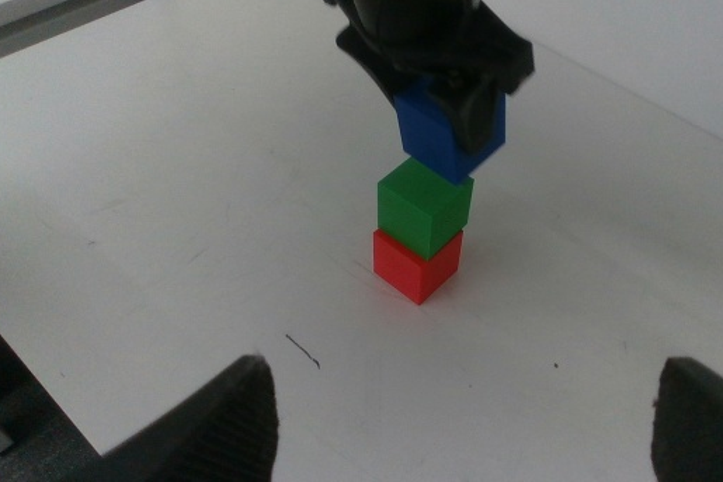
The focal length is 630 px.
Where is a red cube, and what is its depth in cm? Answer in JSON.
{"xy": [416, 276], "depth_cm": 47.2}
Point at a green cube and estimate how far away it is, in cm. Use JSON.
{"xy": [423, 203], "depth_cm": 42.4}
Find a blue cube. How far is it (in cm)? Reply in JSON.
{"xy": [426, 129], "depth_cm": 37.3}
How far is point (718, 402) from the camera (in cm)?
9.7
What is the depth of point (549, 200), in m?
0.585
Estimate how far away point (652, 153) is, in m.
0.639
